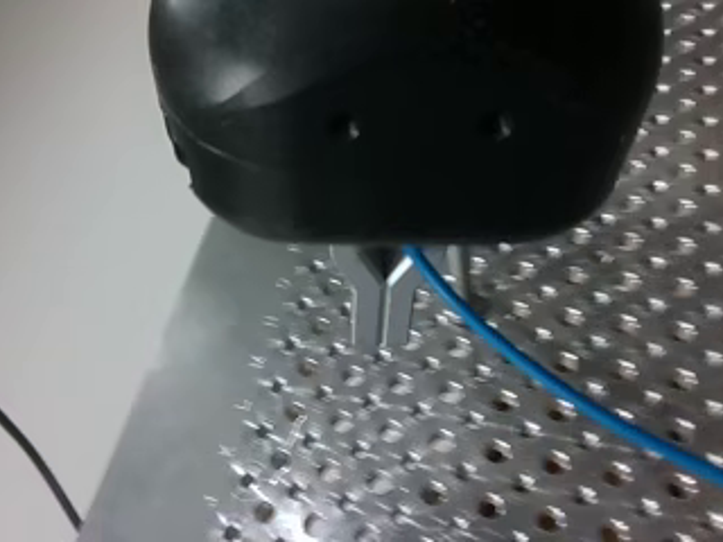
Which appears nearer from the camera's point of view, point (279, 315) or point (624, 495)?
point (624, 495)

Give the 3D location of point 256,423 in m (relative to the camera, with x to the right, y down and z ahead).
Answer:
(-0.043, 0.062, 0.276)

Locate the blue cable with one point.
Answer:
(565, 389)

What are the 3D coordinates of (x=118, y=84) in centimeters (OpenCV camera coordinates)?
(-15.1, -11.6, 42.4)

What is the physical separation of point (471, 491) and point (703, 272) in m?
0.128

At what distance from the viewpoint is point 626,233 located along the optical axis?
0.966 feet

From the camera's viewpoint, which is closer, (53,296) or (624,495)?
(624,495)

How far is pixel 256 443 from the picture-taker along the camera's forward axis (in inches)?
10.67

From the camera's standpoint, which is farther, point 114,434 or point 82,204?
point 82,204

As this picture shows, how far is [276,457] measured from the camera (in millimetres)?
267

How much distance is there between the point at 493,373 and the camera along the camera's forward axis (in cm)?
27.2

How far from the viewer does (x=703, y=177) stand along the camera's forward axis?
30.4 centimetres

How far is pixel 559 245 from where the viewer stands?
0.297 m

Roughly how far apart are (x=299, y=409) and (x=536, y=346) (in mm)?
97

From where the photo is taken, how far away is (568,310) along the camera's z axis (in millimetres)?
280

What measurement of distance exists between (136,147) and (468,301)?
8.64 inches

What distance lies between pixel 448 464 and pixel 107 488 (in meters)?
0.136

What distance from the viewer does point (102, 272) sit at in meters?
0.343
